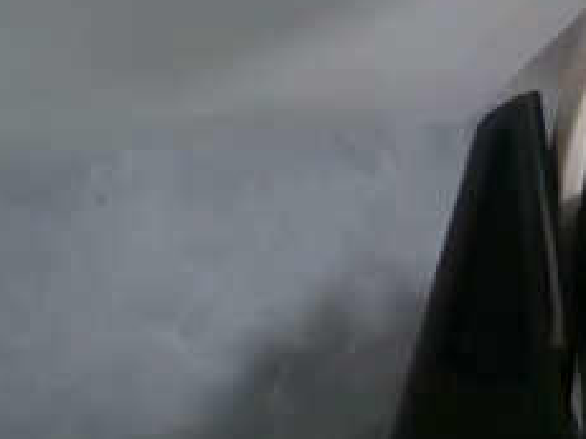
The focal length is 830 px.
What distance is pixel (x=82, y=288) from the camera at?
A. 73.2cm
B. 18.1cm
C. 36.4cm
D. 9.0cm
A
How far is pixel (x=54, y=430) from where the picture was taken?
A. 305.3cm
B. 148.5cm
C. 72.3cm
C
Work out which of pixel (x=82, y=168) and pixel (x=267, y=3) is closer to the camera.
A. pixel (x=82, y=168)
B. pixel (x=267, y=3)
B
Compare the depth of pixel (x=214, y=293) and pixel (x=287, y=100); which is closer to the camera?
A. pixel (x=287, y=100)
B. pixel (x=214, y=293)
A
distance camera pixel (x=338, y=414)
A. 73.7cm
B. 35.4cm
A
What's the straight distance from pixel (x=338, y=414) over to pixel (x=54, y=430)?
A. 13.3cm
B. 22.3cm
B
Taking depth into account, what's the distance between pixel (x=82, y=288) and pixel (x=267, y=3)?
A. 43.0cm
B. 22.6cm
A
